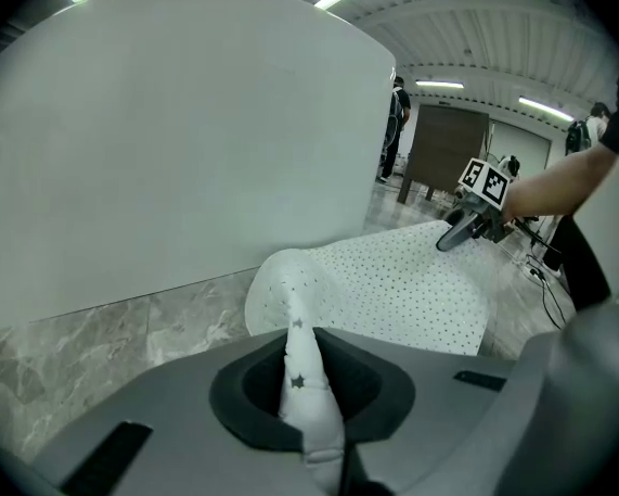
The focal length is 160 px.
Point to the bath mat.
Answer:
(310,394)

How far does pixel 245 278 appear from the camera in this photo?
0.343 metres

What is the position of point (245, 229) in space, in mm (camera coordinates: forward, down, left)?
(314, -37, 128)

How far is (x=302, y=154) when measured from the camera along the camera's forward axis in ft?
0.965

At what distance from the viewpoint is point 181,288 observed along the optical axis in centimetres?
28.9

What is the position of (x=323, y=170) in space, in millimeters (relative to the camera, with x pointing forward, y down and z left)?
(339, -169, -31)

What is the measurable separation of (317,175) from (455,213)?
31.4 centimetres

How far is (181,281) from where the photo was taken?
285 mm

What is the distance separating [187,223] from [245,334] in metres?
0.214

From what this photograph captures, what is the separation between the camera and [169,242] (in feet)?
0.780

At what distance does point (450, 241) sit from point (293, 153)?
352mm

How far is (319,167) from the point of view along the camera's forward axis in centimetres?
32.9

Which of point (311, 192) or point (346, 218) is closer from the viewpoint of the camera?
point (311, 192)

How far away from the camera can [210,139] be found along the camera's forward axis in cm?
19.8

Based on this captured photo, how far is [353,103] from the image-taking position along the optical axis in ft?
0.926

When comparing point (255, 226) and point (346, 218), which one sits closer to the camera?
point (255, 226)

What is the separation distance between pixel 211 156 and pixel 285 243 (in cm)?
23.9

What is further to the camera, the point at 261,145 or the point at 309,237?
the point at 309,237
